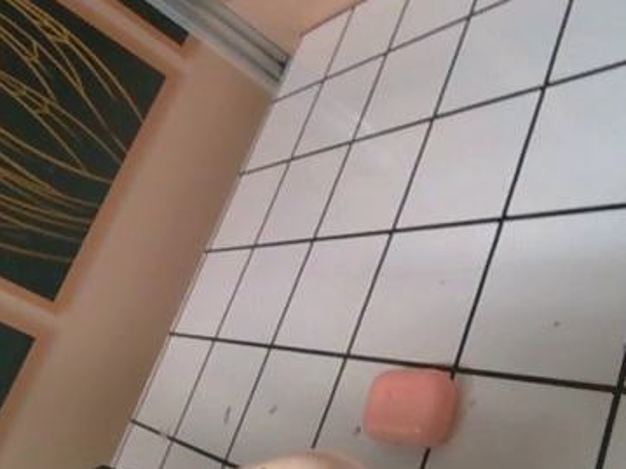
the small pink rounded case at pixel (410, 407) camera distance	39.0 centimeters
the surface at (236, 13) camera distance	86.8 centimeters
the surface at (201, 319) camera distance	69.1 centimeters
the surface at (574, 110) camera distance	44.0 centimeters
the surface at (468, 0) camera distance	60.1 centimeters
